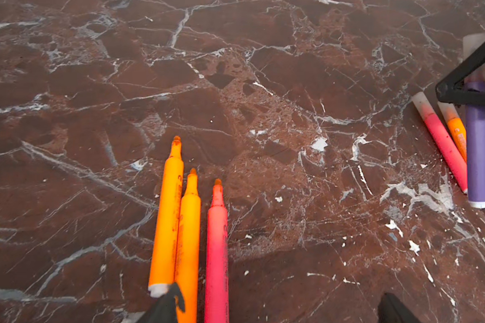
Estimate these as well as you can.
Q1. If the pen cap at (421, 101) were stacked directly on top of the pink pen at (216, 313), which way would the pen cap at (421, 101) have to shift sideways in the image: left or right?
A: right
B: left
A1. B

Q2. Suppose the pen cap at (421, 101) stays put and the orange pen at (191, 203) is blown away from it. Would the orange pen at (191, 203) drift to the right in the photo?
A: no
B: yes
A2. A

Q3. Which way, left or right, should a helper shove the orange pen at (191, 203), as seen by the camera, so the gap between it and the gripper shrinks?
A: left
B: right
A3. B

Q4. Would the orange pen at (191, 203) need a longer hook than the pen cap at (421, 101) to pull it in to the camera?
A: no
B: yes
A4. A

